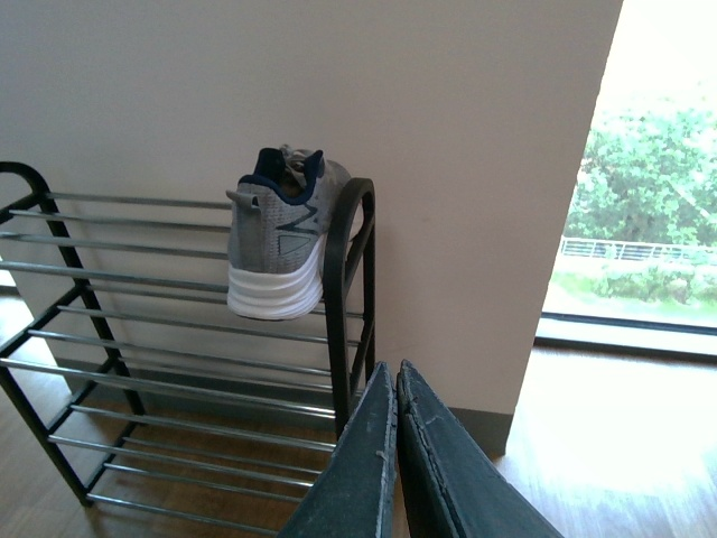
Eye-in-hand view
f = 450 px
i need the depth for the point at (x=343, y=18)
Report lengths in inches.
18.3 inches

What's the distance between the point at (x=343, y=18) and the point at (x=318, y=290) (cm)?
29.3 centimetres

